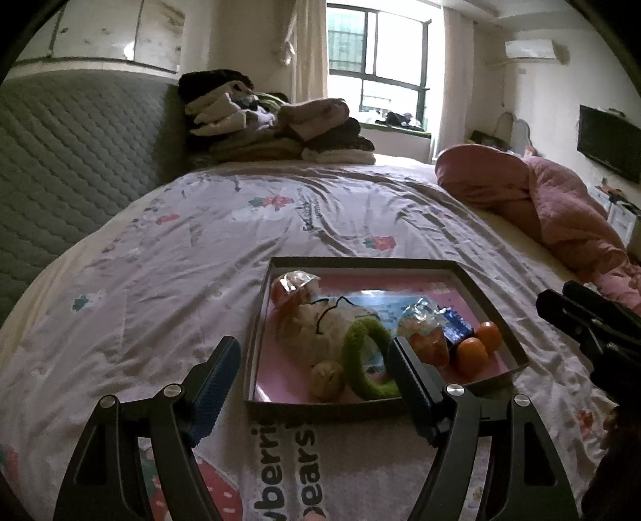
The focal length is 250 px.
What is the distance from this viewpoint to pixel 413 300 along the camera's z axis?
12.83 inches

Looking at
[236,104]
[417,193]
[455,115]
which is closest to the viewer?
[417,193]

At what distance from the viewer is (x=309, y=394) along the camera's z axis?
0.208 meters

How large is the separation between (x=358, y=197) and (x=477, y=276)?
385mm

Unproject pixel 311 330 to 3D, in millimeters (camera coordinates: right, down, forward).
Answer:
(-5, 54, 235)

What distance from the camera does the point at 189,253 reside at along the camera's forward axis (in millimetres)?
394

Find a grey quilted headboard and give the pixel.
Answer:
[60, 152]

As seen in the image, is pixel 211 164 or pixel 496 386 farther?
pixel 211 164

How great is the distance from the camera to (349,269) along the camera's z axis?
0.368 meters

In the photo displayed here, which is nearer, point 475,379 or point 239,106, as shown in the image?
point 475,379

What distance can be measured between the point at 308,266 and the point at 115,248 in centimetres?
41.4

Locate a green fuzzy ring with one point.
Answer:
(362, 356)

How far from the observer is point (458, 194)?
762 mm

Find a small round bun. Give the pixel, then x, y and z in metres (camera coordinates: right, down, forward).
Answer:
(327, 374), at (0.009, 0.083, 0.195)

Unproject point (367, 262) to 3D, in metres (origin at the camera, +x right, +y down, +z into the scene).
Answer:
(0.077, -0.019, 0.367)

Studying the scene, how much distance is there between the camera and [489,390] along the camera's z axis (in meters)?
0.195

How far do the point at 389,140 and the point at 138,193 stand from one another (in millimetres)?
2663

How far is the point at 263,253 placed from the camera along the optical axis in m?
0.405

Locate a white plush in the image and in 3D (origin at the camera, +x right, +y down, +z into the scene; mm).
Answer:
(312, 323), at (-4, 47, 238)

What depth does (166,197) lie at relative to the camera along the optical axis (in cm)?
62.0

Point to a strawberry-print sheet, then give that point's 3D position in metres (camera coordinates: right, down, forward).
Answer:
(180, 261), at (-0.230, -0.024, 0.374)

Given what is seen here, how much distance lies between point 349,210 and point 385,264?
0.832 ft

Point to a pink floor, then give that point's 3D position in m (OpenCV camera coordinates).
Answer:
(280, 380), at (-0.035, 0.100, 0.218)
